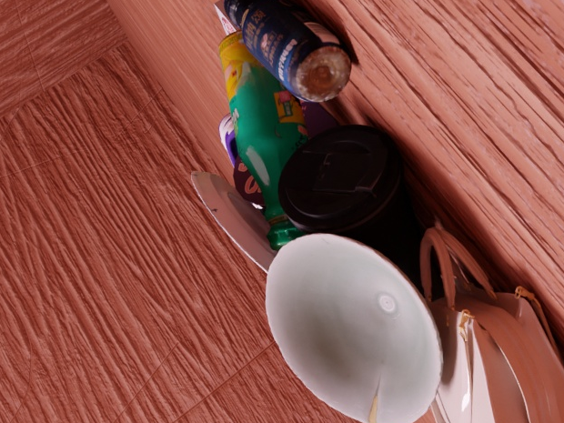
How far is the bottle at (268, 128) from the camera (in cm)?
78.6
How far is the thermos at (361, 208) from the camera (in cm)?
75.2
